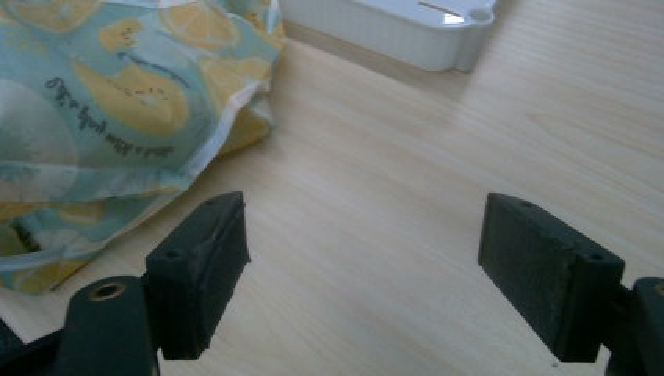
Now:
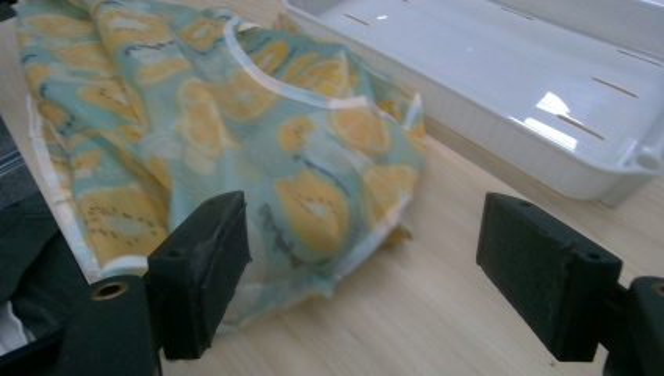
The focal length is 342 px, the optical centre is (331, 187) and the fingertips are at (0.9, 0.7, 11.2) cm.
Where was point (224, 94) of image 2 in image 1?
[44, 12]
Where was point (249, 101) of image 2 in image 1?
[71, 13]
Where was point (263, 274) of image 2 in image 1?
[76, 156]
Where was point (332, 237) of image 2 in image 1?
[166, 122]
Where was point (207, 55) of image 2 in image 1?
out of view
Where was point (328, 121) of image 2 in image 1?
[160, 21]
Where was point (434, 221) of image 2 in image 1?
[303, 115]
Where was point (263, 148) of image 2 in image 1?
[84, 51]
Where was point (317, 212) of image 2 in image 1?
[147, 101]
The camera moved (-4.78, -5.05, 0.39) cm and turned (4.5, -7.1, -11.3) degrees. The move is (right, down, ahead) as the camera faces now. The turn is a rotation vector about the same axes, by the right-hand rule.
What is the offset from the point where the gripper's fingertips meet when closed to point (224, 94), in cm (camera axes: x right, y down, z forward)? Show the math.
Same point in image 1: (44, 12)
Lens distortion: small
Corrected for the turn = (44, 12) rotated by (-4.5, 7.1, 11.3) degrees = (150, 15)
Shift in y = 15 − 94 = -79 px
Pixels from centre = 15 − 187 = -172 px
Depth = (focal length × move down − pixels from centre × move ahead) ÷ shift = (342 × (-5.05) − (-172) × 0.39) ÷ (-79) = (-1727.1 − (-67.08)) ÷ (-79) = -1660.02 ÷ (-79) = 21.0 cm
Right of the camera = (x − centre x) × depth ÷ focal length = (224 − 331) × 21.0 ÷ 342 = -6.6 cm
Down from the camera = (y − centre y) × depth ÷ focal length = (94 − 187) × 21.0 ÷ 342 = -5.7 cm
From the fingertips = (right, down, depth) − fingertips = (-6.6, -5.7, 21.0) − (0.9, 0.7, 11.2) = (-7.5, -6.4, 9.8) cm
Between the fingers? no
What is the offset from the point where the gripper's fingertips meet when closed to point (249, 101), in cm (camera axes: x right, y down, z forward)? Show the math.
Same point in image 1: (71, 13)
Lens distortion: small
Corrected for the turn = (71, 13) rotated by (-4.5, 7.1, 11.3) degrees = (172, 19)
Shift in y = 19 − 101 = -82 px
Pixels from centre = 19 − 187 = -168 px
Depth = (focal length × move down − pixels from centre × move ahead) ÷ shift = (342 × (-5.05) − (-168) × 0.39) ÷ (-82) = (-1727.1 − (-65.52)) ÷ (-82) = -1661.58 ÷ (-82) = 20.3 cm
Right of the camera = (x − centre x) × depth ÷ focal length = (249 − 331) × 20.3 ÷ 342 = -4.9 cm
Down from the camera = (y − centre y) × depth ÷ focal length = (101 − 187) × 20.3 ÷ 342 = -5.1 cm
From the fingertips = (right, down, depth) − fingertips = (-4.9, -5.1, 20.3) − (0.9, 0.7, 11.2) = (-5.8, -5.8, 9.1) cm
Between the fingers? no
